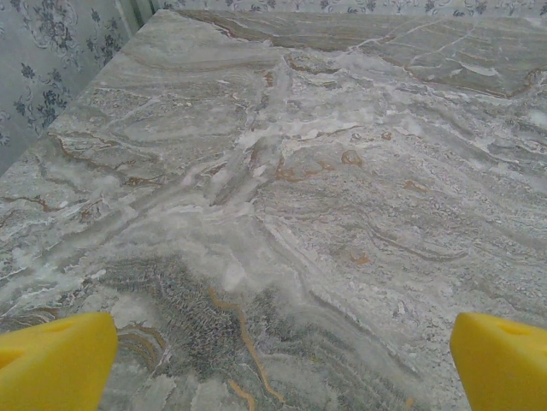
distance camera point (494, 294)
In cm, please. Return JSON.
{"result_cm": 16.0}
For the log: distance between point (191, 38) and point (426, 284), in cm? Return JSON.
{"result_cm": 31.9}
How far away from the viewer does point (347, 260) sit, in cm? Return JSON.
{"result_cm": 17.5}
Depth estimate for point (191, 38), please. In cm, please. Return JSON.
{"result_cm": 34.2}
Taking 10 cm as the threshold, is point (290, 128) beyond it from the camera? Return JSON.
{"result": true}
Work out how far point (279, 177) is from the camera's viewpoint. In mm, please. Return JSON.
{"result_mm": 215}
